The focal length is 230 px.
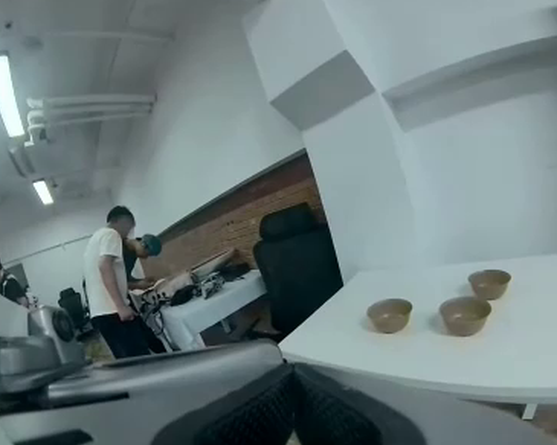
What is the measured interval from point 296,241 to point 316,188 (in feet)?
1.089

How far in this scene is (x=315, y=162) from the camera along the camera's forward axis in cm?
106.1

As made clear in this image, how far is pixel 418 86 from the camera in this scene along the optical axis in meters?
0.773

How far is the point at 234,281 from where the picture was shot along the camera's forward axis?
1.583 metres

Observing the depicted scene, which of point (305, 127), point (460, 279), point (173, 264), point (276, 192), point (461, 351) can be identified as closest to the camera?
point (461, 351)

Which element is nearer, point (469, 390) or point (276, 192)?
point (469, 390)

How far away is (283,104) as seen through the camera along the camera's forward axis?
963 millimetres

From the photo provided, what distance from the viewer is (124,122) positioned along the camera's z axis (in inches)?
109.40

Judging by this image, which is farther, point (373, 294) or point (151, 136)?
point (151, 136)

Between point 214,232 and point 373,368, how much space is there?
1985 millimetres

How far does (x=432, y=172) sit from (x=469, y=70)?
0.444 m

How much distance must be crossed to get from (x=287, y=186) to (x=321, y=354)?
1116 millimetres

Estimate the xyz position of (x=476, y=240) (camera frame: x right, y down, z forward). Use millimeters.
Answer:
(830, 51, 768)

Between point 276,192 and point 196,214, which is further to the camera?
point 196,214

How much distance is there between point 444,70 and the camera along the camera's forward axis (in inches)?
25.63

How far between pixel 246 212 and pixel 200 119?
82.5 cm

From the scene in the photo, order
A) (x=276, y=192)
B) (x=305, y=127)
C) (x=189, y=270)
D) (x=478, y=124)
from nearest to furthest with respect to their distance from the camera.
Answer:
(x=478, y=124) < (x=305, y=127) < (x=276, y=192) < (x=189, y=270)

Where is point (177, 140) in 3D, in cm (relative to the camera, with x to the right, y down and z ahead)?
(-93.4, -77.0, 203.7)

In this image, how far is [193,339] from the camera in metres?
1.131

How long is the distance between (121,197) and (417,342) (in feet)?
16.458

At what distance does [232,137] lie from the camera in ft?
4.962

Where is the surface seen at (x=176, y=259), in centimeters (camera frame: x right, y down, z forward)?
(-144.5, 50.1, 307.2)

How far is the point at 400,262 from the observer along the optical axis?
2.827ft
